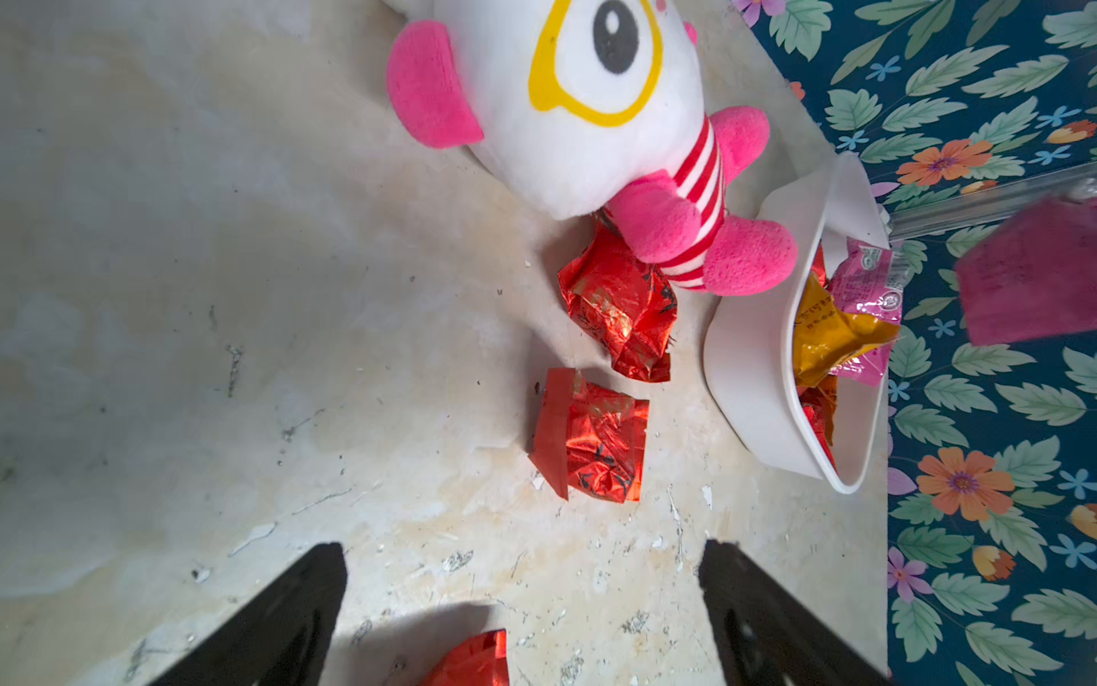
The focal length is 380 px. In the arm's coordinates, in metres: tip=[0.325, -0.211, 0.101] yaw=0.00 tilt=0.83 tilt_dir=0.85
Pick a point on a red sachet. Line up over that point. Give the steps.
Red sachet: pixel (592, 422)
Going straight down, the gripper lands at: (415, 491)
Offset right in the picture ≈ 0.070 m
Offset up in the picture ≈ 0.026 m
Picture right, in the arm's axes = (cos(yaw), sin(yaw)) = (cos(0.00), sin(0.00)) = (1.000, 0.000)
Picture up, in the arm's axes = (-sin(yaw), cos(yaw)) = (0.000, 1.000)
Move = offset right · picture right + offset up · picture up = 0.070 · (1.000, 0.000) + 0.026 · (0.000, 1.000) = (0.070, 0.026) m
Target = tip + move = (0.325, -0.211) + (0.070, 0.026) = (0.395, -0.185) m
Distance to move = √(0.070² + 0.026²) = 0.075 m
Lined up already (within 0.02 m)? 0.075 ≥ 0.02, so no
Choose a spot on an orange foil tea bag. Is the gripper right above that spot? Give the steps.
Orange foil tea bag: pixel (474, 665)
Going straight down, the gripper lands at: (415, 491)
Offset right in the picture ≈ 0.021 m
Offset up in the picture ≈ -0.065 m
Picture right, in the arm's axes = (cos(yaw), sin(yaw)) = (cos(0.00), sin(0.00)) = (1.000, 0.000)
Picture up, in the arm's axes = (-sin(yaw), cos(yaw)) = (0.000, 1.000)
Move = offset right · picture right + offset up · picture up = 0.021 · (1.000, 0.000) + (-0.065) · (0.000, 1.000) = (0.021, -0.065) m
Target = tip + move = (0.325, -0.211) + (0.021, -0.065) = (0.346, -0.276) m
Distance to move = √(0.021² + (-0.065)²) = 0.068 m
Lined up (within 0.02 m)? 0.068 ≥ 0.02, so no
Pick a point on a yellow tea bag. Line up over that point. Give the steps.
Yellow tea bag: pixel (832, 336)
Going straight down, the gripper lands at: (415, 491)
Offset right in the picture ≈ 0.224 m
Offset up in the picture ≈ 0.069 m
Picture right, in the arm's axes = (cos(yaw), sin(yaw)) = (cos(0.00), sin(0.00)) = (1.000, 0.000)
Picture up, in the arm's axes = (-sin(yaw), cos(yaw)) = (0.000, 1.000)
Move = offset right · picture right + offset up · picture up = 0.224 · (1.000, 0.000) + 0.069 · (0.000, 1.000) = (0.224, 0.069) m
Target = tip + move = (0.325, -0.211) + (0.224, 0.069) = (0.549, -0.142) m
Distance to move = √(0.224² + 0.069²) = 0.234 m
Lined up already (within 0.02 m)? 0.234 ≥ 0.02, so no
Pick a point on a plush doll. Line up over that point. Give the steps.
Plush doll: pixel (561, 84)
Going straight down, the gripper lands at: (415, 491)
Offset right in the picture ≈ 0.018 m
Offset up in the picture ≈ 0.133 m
Picture right, in the arm's axes = (cos(yaw), sin(yaw)) = (cos(0.00), sin(0.00)) = (1.000, 0.000)
Picture up, in the arm's axes = (-sin(yaw), cos(yaw)) = (0.000, 1.000)
Move = offset right · picture right + offset up · picture up = 0.018 · (1.000, 0.000) + 0.133 · (0.000, 1.000) = (0.018, 0.133) m
Target = tip + move = (0.325, -0.211) + (0.018, 0.133) = (0.343, -0.078) m
Distance to move = √(0.018² + 0.133²) = 0.134 m
Lined up already (within 0.02 m)? 0.134 ≥ 0.02, so no
